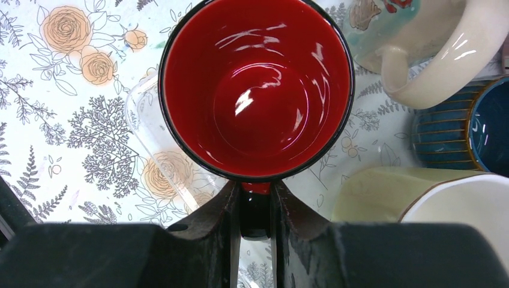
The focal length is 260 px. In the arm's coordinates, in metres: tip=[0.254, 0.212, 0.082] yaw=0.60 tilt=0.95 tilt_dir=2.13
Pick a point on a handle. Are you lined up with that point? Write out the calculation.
Handle: pixel (472, 45)
Where the gripper would land if lowered vertically: (255, 178)
Offset right in the picture ≈ 0.082 m
Offset up in the picture ≈ 0.052 m
Picture right, in the arm's axes = (cos(yaw), sin(yaw)) = (cos(0.60), sin(0.60)) = (0.825, 0.565)
Picture up, in the arm's axes = (-sin(yaw), cos(yaw)) = (-0.565, 0.825)
Move = offset right * picture right + offset up * picture up = 0.082 * (0.825, 0.565) + 0.052 * (-0.565, 0.825) = (0.038, 0.089) m
Goal = tip + move = (0.254, 0.212) + (0.038, 0.089) = (0.292, 0.301) m
Distance to move = sqrt(0.038^2 + 0.089^2) = 0.097 m
Lined up (within 0.02 m)? 0.097 >= 0.02, so no
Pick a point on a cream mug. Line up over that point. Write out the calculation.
Cream mug: pixel (388, 194)
Where the gripper would land if lowered vertically: (255, 178)
Offset right in the picture ≈ 0.067 m
Offset up in the picture ≈ -0.008 m
Picture right, in the arm's axes = (cos(yaw), sin(yaw)) = (cos(0.60), sin(0.60)) = (0.825, 0.565)
Picture up, in the arm's axes = (-sin(yaw), cos(yaw)) = (-0.565, 0.825)
Move = offset right * picture right + offset up * picture up = 0.067 * (0.825, 0.565) + (-0.008) * (-0.565, 0.825) = (0.060, 0.031) m
Goal = tip + move = (0.254, 0.212) + (0.060, 0.031) = (0.314, 0.243) m
Distance to move = sqrt(0.060^2 + 0.031^2) = 0.068 m
Lined up to begin with (within 0.02 m)? 0.068 >= 0.02, so no
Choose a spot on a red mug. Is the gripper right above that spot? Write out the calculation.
Red mug: pixel (257, 81)
Where the gripper would land if lowered vertically: (255, 178)
Offset right in the picture ≈ 0.002 m
Offset up in the picture ≈ 0.057 m
Picture right, in the arm's axes = (cos(yaw), sin(yaw)) = (cos(0.60), sin(0.60)) = (0.825, 0.565)
Picture up, in the arm's axes = (-sin(yaw), cos(yaw)) = (-0.565, 0.825)
Move = offset right * picture right + offset up * picture up = 0.002 * (0.825, 0.565) + 0.057 * (-0.565, 0.825) = (-0.031, 0.048) m
Goal = tip + move = (0.254, 0.212) + (-0.031, 0.048) = (0.223, 0.260) m
Distance to move = sqrt((-0.031)^2 + 0.048^2) = 0.057 m
Lined up (within 0.02 m)? 0.057 >= 0.02, so no
